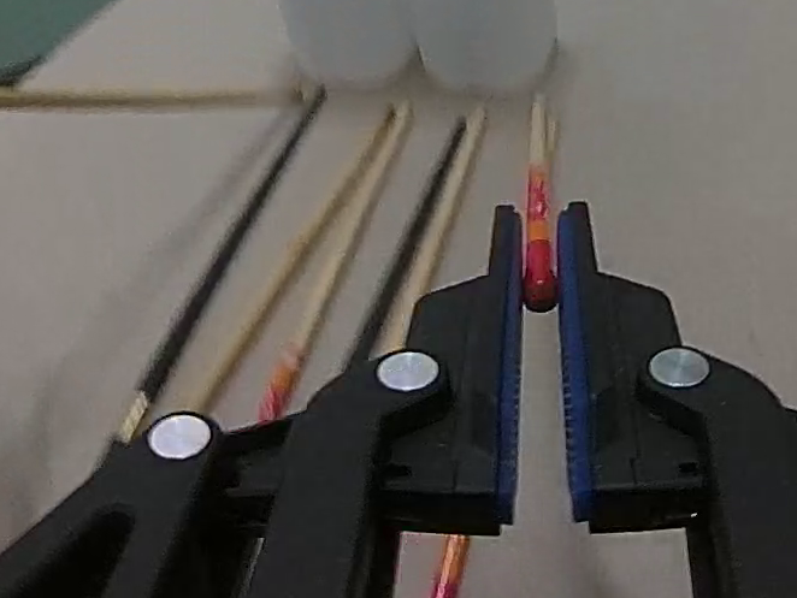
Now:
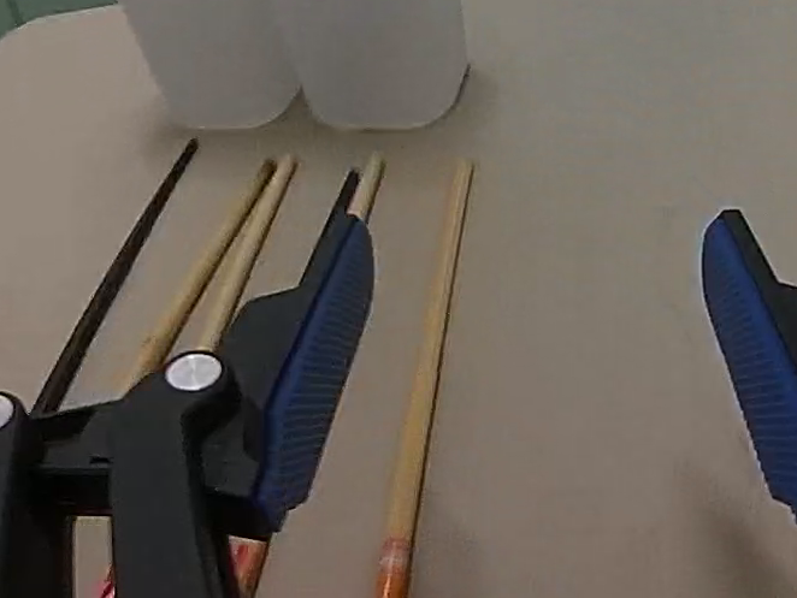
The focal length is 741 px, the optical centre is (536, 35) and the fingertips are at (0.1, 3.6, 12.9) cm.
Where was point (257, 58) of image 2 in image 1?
[383, 28]
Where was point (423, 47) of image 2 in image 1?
[524, 24]
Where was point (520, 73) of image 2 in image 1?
[602, 52]
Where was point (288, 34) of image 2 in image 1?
[411, 10]
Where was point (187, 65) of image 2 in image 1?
[322, 30]
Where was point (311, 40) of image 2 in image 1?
[430, 16]
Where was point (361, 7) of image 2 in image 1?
out of view
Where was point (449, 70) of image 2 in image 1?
[542, 45]
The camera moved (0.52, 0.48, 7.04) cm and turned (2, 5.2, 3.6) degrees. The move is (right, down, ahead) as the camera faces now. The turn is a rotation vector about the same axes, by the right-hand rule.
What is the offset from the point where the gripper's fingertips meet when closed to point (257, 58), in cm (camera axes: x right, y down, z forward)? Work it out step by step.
Same point in image 1: (383, 28)
Lens distortion: too large to triangulate
Depth ≈ 29.2 cm
Right of the camera ≈ -11.6 cm
Down from the camera ≈ 1.0 cm
Offset = (right, down, depth) - fingertips = (-11.6, 1.0, 29.2) - (0.1, 3.6, 12.9) = (-11.7, -2.6, 16.3) cm
Between the fingers? no
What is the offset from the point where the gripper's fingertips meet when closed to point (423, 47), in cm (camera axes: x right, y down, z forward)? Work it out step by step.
Same point in image 1: (524, 24)
Lens distortion: small
Corrected for the turn = (524, 24) rotated by (-2, -5.2, -3.6) degrees = (457, 53)
Disparity in x = 457 - 423 = 34 px
Pixels from centre = 457 - 536 = -79 px
Depth = (focal length · move right - pixels from centre · move ahead) / disparity = (741 · 0.52 - (-79) · 7.04) / 34 = (385.32 - (-556.16)) / 34 = 941.48 / 34 = 27.7 cm
Right of the camera = (x - centre x) · depth / focal length = (423 - 536) · 27.7 / 741 = -4.2 cm
Down from the camera = (y - centre y) · depth / focal length = (47 - 35) · 27.7 / 741 = 0.4 cm
Offset = (right, down, depth) - fingertips = (-4.2, 0.4, 27.7) - (0.1, 3.6, 12.9) = (-4.3, -3.2, 14.8) cm
Between the fingers? no
